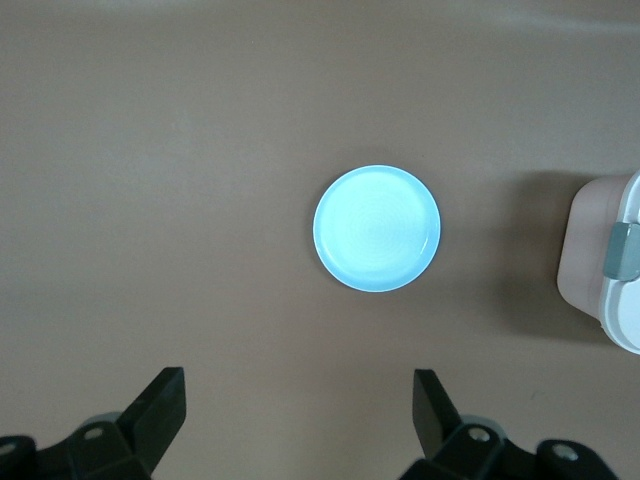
Along the camera's viewing axis, point (323, 98) is 560 mm out.
Along the camera's viewing axis, point (407, 298) is 599 mm out.
Along the camera's viewing axis, point (413, 244) is 583 mm out.
Along the camera's viewing axis, point (97, 93) is 556 mm out.
Along the camera's viewing axis, point (560, 265) is 579 mm out.
Along the camera's viewing axis, point (348, 354) is 609 mm out.
From the viewpoint of this photo, point (51, 154) is 567 mm away.
The segment joining point (348, 354) and point (407, 298) has a length of 128 mm.
